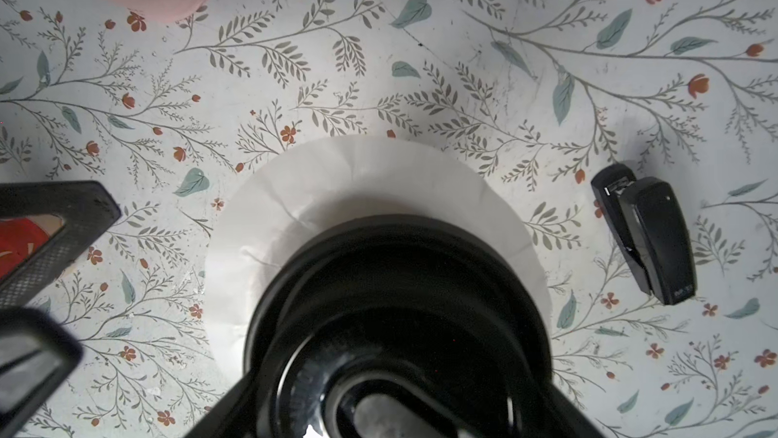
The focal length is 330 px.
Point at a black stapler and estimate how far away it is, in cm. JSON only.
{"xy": [641, 209], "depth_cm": 22.3}
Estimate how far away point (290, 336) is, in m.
0.08
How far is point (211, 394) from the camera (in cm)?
32.7
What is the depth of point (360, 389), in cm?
8.0
